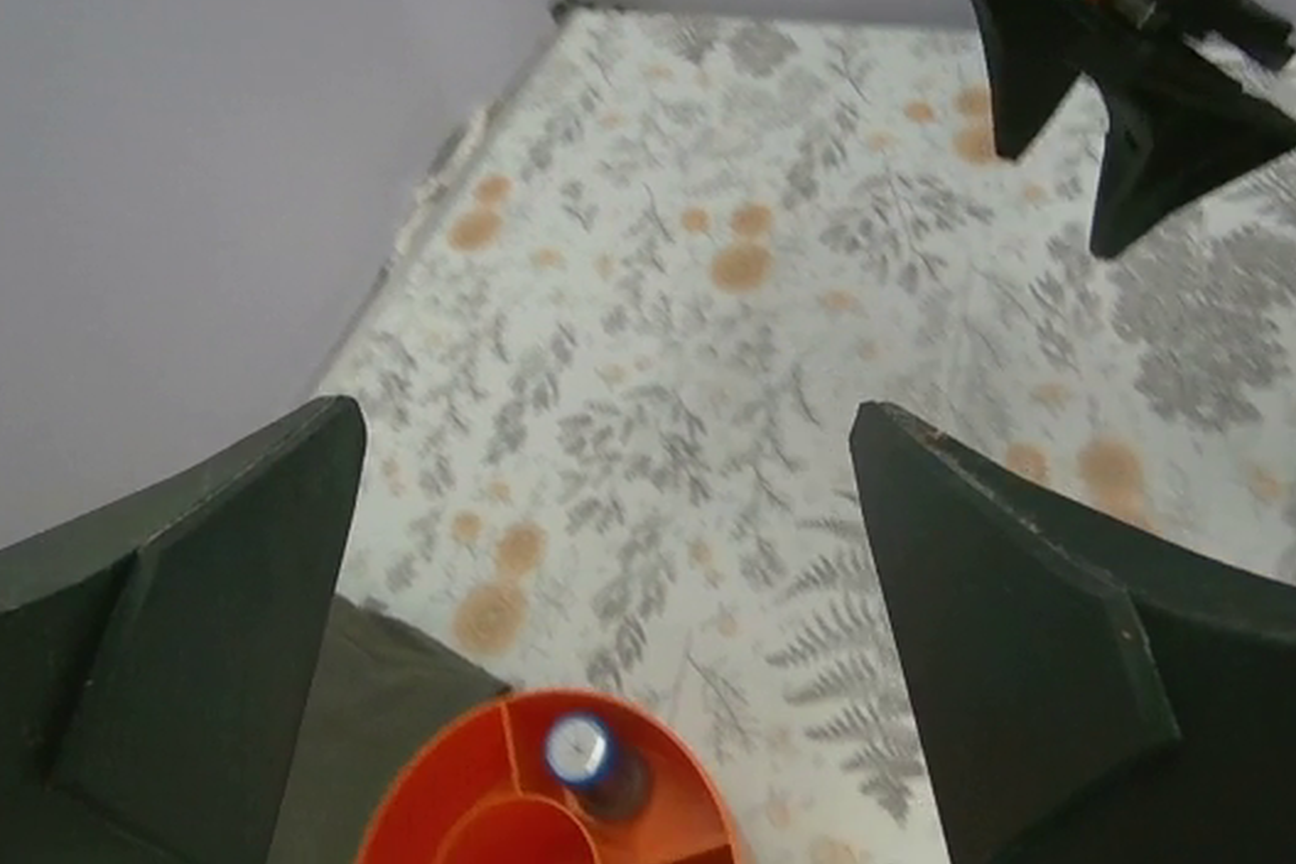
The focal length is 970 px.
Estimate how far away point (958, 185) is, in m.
0.615
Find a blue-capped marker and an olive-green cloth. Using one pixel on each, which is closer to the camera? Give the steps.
Blue-capped marker: pixel (592, 762), depth: about 36.7 cm
Olive-green cloth: pixel (391, 686), depth: about 45.5 cm
Comparison: 36.7 < 45.5
Closer: blue-capped marker
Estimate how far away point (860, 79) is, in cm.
69.7
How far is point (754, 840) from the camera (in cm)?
41.8
